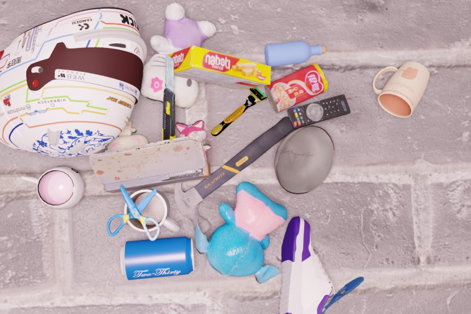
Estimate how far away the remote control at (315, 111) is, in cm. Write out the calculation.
Opposite edges: (289, 119), (347, 103)
True size across the line of sight ~ 13.2 cm
Size in pixels = sqrt((347 - 289)**2 + (119 - 103)**2) = 60 px
Focal length ~ 470 px
Distance = focal length * true size / size in pixels = 470 * 13.2 / 60 = 103.4 cm
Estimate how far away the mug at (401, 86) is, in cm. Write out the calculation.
Opposite edges: (372, 83), (428, 83)
True size across the line of sight ~ 12.3 cm
Size in pixels = 428 - 372 = 56 px
Distance = focal length * true size / size in pixels = 470 * 12.3 / 56 = 103.2 cm
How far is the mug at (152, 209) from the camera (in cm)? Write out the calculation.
Opposite edges: (126, 223), (178, 223)
True size across the line of sight ~ 10.7 cm
Size in pixels = 178 - 126 = 52 px
Distance = focal length * true size / size in pixels = 470 * 10.7 / 52 = 96.7 cm
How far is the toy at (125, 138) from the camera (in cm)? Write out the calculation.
Opposite edges: (106, 152), (132, 127)
True size across the line of sight ~ 7.6 cm
Size in pixels = sqrt((132 - 106)**2 + (152 - 127)**2) = 36 px
Distance = focal length * true size / size in pixels = 470 * 7.6 / 36 = 99.2 cm
